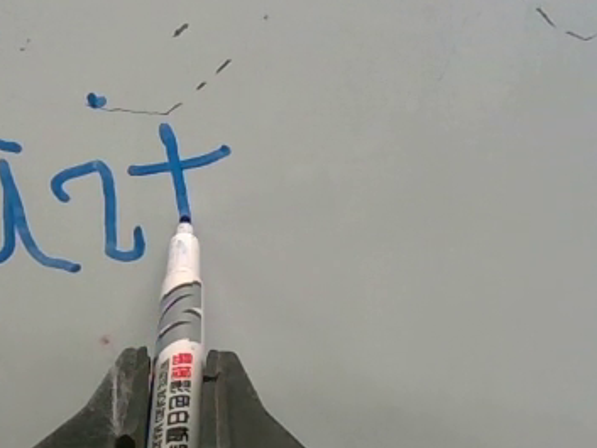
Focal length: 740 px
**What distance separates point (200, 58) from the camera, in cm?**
18.3 cm

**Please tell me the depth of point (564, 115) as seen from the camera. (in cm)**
19.7 cm

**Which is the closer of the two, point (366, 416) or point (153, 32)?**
Point (153, 32)

